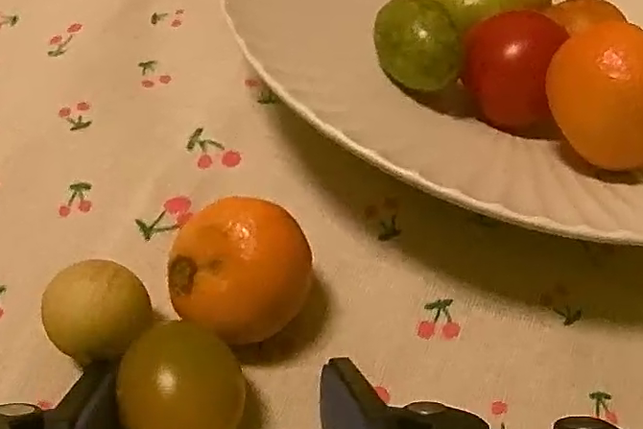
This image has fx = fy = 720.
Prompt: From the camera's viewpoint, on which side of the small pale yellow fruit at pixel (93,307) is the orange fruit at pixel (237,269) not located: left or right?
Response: left

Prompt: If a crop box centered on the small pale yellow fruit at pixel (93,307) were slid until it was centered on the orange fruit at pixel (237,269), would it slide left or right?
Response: right

